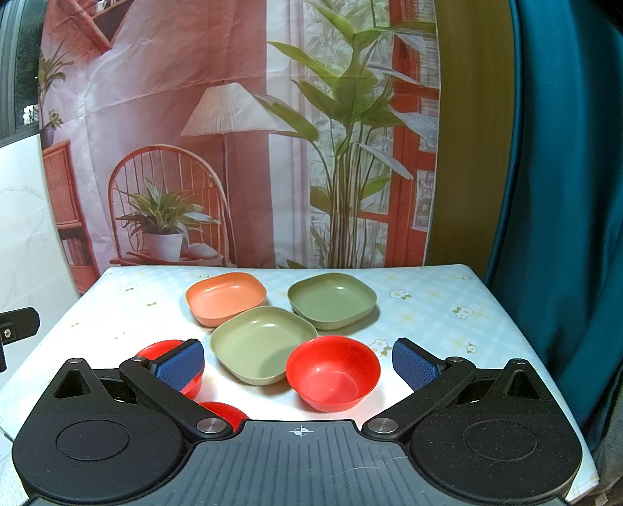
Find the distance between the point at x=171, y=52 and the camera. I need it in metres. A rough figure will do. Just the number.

0.53

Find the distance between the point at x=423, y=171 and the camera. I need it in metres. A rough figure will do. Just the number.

0.61

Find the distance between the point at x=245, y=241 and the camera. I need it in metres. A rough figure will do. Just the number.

0.76

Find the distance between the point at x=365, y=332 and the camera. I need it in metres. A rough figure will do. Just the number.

0.47

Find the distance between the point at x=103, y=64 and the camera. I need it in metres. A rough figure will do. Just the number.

0.53

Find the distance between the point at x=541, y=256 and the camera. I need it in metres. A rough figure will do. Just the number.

0.43

